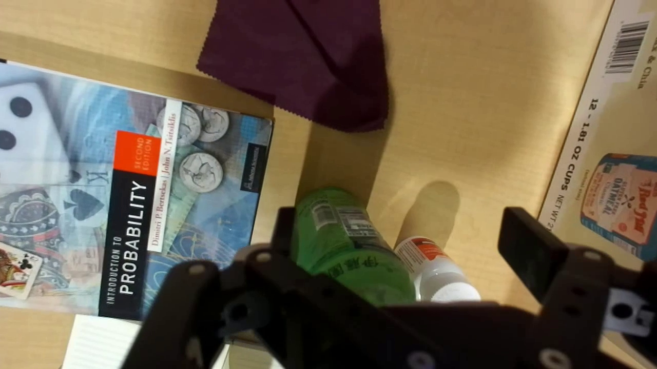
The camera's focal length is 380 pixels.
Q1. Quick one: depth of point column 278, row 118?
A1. Estimated at 32.8 cm.

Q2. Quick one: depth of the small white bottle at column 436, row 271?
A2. Estimated at 30.6 cm.

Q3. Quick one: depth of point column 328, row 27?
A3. Estimated at 31.3 cm.

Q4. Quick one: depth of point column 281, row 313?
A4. Estimated at 9.9 cm.

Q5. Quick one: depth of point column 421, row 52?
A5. Estimated at 33.1 cm.

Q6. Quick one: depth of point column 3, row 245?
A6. Estimated at 29.2 cm.

